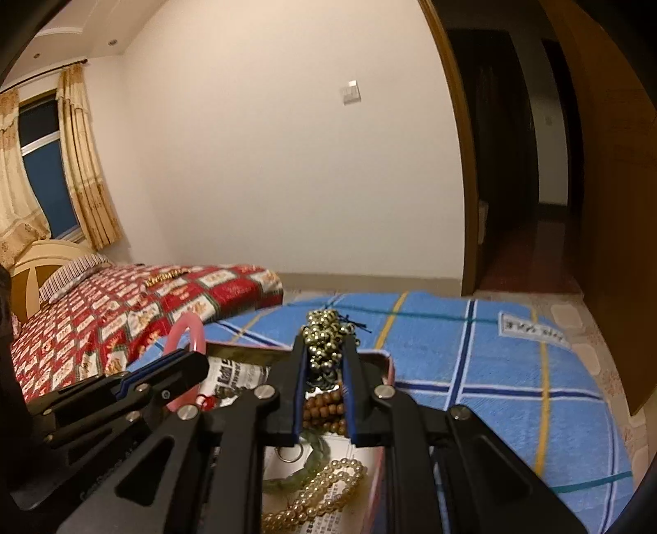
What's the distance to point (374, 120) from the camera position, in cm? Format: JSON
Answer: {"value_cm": 92.9}
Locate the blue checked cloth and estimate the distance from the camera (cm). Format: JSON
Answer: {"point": [493, 370], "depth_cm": 15.8}
